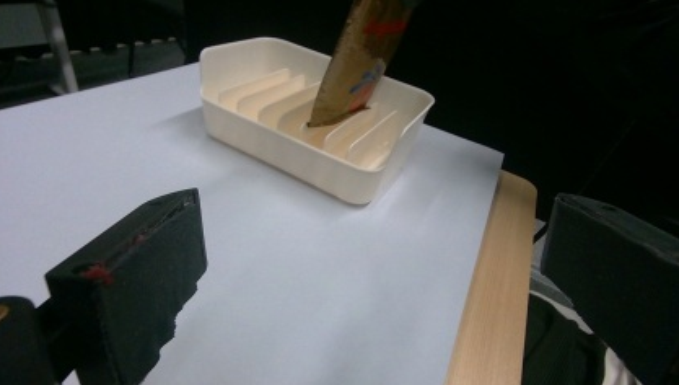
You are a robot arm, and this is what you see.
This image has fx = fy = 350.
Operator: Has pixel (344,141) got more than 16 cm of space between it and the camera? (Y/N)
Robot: Y
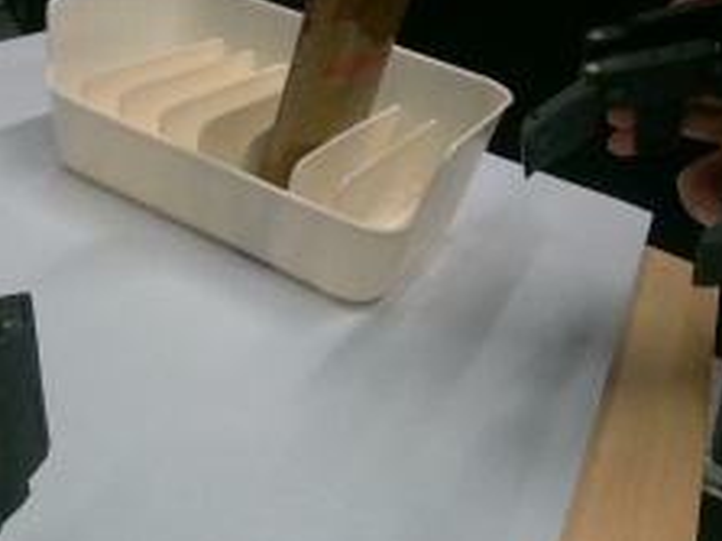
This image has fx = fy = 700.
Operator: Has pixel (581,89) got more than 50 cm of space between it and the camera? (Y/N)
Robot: N
